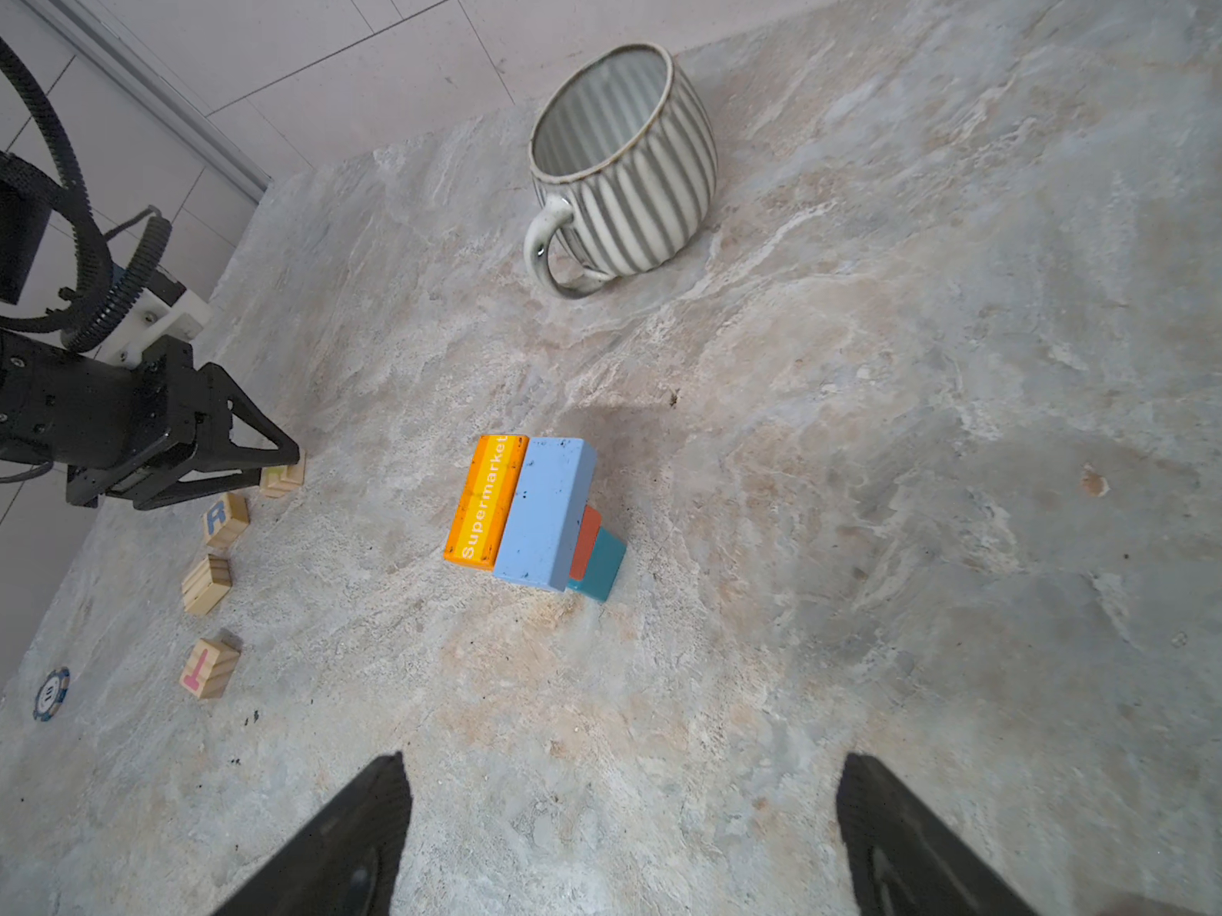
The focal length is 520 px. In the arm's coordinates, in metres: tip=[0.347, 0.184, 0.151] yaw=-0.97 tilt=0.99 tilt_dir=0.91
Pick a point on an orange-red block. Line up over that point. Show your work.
Orange-red block: at (587, 544)
Where the gripper would land: (759, 774)
Gap right in the picture ≈ -0.058 m
Gap up in the picture ≈ 0.087 m
Picture right, in the arm's axes = (cos(yaw), sin(yaw)) = (cos(-0.97), sin(-0.97)) = (0.565, -0.825)
Picture up, in the arm's axes = (-sin(yaw), cos(yaw)) = (0.825, 0.565)
Move = gap right × picture right + gap up × picture up = -0.058 × (0.565, -0.825) + 0.087 × (0.825, 0.565) = (0.039, 0.097) m
Goal = tip + move = (0.347, 0.184) + (0.039, 0.097) = (0.386, 0.281) m
Length of the move = √(0.039² + 0.097²) = 0.105 m
Lined up to begin with (within 0.02 m)? 0.105 ≥ 0.02, so no
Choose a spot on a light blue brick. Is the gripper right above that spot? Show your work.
Light blue brick: at (543, 511)
Where the gripper would land: (759, 774)
Gap right in the picture ≈ -0.065 m
Gap up in the picture ≈ 0.093 m
Picture right, in the arm's axes = (cos(yaw), sin(yaw)) = (cos(-0.97), sin(-0.97)) = (0.565, -0.825)
Picture up, in the arm's axes = (-sin(yaw), cos(yaw)) = (0.825, 0.565)
Move = gap right × picture right + gap up × picture up = -0.065 × (0.565, -0.825) + 0.093 × (0.825, 0.565) = (0.040, 0.106) m
Goal = tip + move = (0.347, 0.184) + (0.040, 0.106) = (0.387, 0.290) m
Length of the move = √(0.040² + 0.106²) = 0.113 m
Lined up (within 0.02 m)? 0.113 ≥ 0.02, so no
